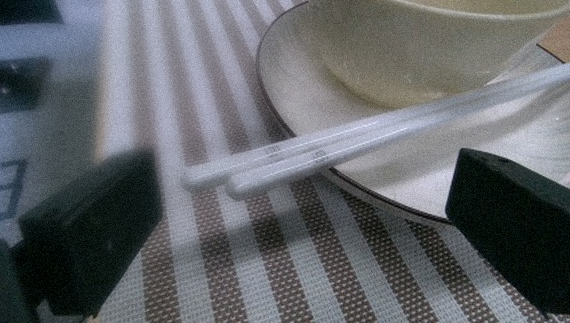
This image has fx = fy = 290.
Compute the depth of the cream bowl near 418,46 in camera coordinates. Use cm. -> 11.4 cm
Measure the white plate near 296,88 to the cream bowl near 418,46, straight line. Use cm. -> 7.3 cm
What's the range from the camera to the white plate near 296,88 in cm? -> 17.1 cm
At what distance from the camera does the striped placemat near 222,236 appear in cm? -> 12.3 cm
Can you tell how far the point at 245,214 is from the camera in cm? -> 13.0 cm
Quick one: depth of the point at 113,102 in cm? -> 16.5 cm
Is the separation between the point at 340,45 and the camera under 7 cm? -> no
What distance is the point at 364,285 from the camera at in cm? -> 11.5 cm
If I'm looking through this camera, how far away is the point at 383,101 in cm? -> 15.7 cm
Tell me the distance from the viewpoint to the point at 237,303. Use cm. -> 10.8 cm
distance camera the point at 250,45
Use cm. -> 21.3 cm
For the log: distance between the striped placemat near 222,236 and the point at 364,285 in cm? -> 6.1 cm
